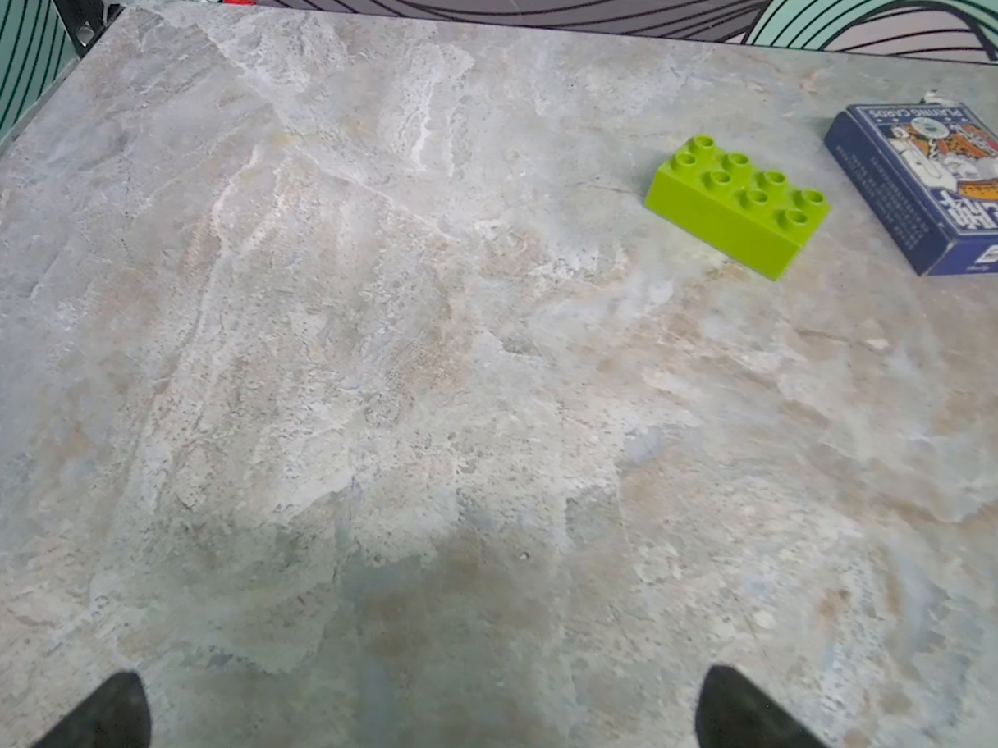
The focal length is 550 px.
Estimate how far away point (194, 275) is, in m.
0.23
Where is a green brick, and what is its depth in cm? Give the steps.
Pixel: (739, 207)
Opposite edges: (664, 163), (806, 242)
Size in the image = √((806 - 664)² + (242 - 163)²) = 162 px
Physical size ≈ 6.4 cm
Depth = focal length × physical size / size in the image = 550 × 6.4 / 162 = 21.7 cm
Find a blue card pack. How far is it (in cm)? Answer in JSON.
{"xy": [969, 214], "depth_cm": 22.8}
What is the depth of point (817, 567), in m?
0.17
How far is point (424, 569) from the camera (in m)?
0.17
